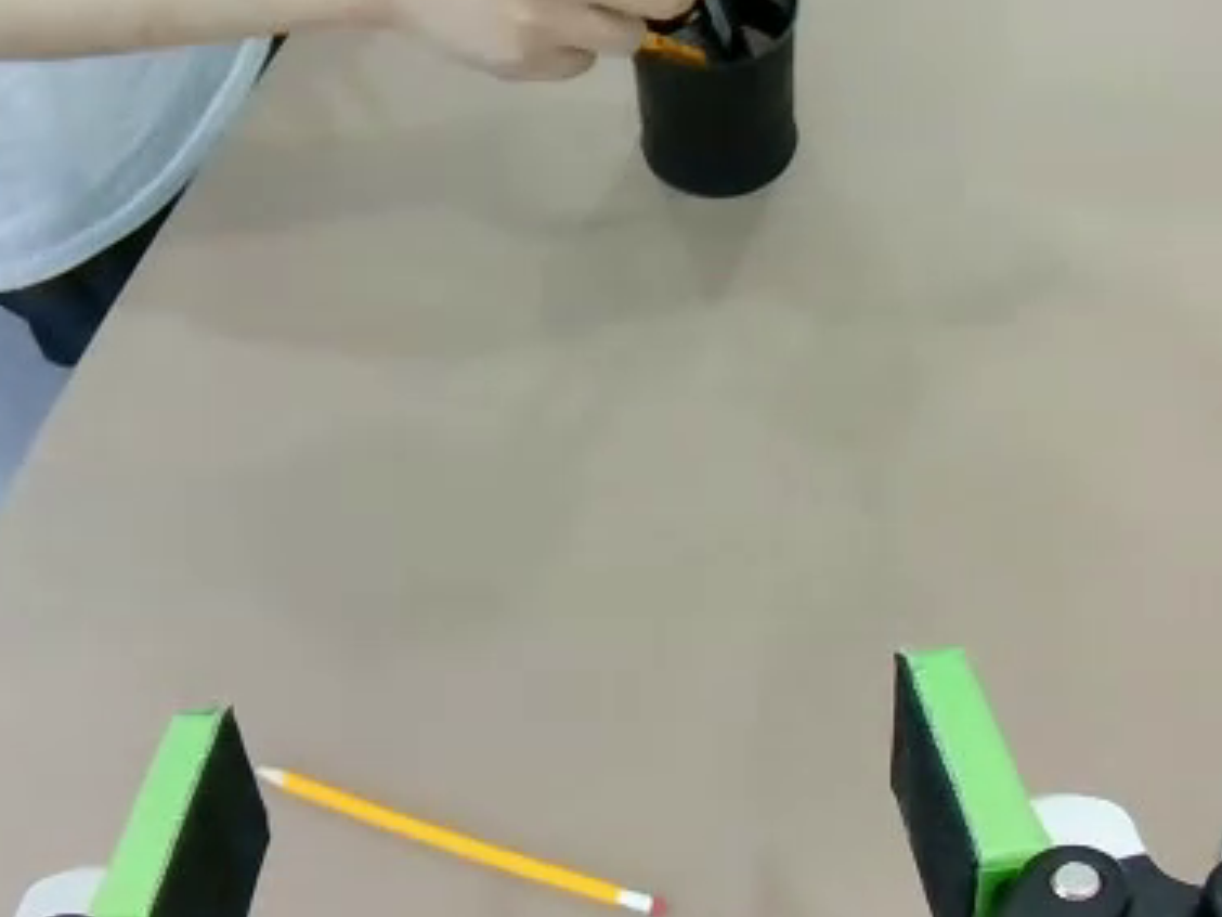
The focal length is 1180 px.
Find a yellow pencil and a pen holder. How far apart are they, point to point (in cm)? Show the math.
Yellow pencil: pixel (294, 782), depth ≈ 48.2 cm
Pen holder: pixel (719, 89), depth ≈ 52.0 cm
Offset in the image plane ≈ 35.8 cm
Depth offset = 52.0 - 48.2 = 3.8 cm
Total distance = √(offset in the image plane² + depth offset²) = √(35.8² + 3.8²) = 36.0 cm
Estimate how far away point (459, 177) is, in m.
0.624
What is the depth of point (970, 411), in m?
0.518
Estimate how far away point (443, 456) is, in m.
0.550
